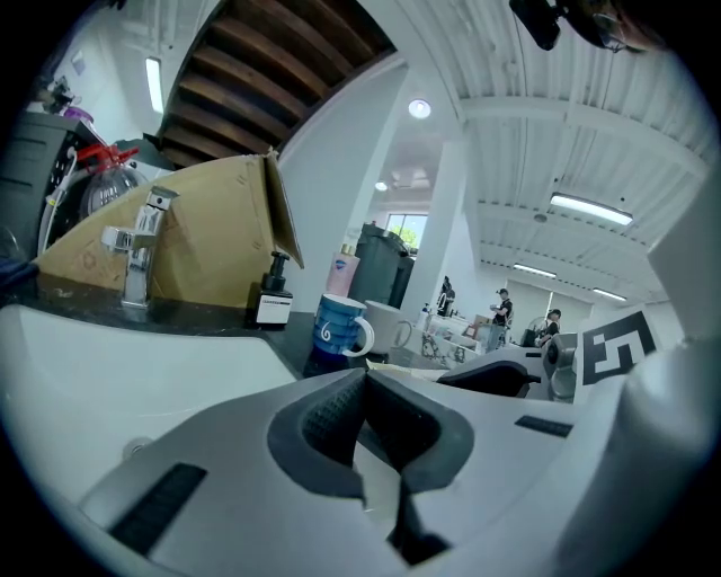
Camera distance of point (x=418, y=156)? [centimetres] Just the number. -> 205.3
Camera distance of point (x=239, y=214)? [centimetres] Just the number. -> 25.3
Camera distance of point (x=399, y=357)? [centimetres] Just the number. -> 33.2
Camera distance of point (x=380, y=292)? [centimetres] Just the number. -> 118.5
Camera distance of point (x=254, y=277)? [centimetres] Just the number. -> 31.6
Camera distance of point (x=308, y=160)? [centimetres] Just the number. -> 119.6
